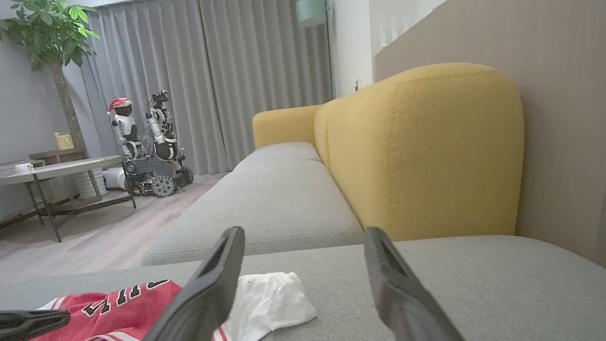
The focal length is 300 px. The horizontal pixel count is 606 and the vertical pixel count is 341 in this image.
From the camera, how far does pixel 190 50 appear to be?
12.080ft

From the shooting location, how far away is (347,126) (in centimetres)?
100.3

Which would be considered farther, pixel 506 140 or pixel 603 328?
pixel 506 140

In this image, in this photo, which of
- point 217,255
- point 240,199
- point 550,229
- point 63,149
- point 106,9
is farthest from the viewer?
point 106,9

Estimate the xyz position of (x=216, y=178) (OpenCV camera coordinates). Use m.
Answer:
(-0.983, 0.095, 3.474)

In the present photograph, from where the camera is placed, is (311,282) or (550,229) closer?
(311,282)

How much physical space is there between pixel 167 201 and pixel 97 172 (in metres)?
1.11

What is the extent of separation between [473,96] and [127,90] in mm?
4015

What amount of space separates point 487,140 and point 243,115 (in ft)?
11.20

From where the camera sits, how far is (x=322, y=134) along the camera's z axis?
6.541 ft

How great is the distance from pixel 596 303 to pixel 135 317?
20.40 inches

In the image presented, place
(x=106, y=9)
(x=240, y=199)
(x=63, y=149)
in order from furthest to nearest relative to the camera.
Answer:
(x=106, y=9) → (x=63, y=149) → (x=240, y=199)

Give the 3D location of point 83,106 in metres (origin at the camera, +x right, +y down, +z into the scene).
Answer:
(-2.503, -0.730, 3.518)

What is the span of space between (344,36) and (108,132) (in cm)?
299.9

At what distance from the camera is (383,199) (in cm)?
66.7

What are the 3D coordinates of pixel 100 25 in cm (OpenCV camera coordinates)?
(-232.0, -165.2, 362.3)

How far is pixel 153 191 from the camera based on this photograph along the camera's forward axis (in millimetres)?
2836

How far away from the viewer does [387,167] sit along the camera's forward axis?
2.121 feet

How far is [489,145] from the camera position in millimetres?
617

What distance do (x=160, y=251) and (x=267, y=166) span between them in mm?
937

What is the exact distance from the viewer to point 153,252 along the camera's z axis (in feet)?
2.33

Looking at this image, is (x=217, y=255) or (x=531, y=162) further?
(x=531, y=162)

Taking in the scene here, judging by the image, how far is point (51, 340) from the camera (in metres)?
0.29
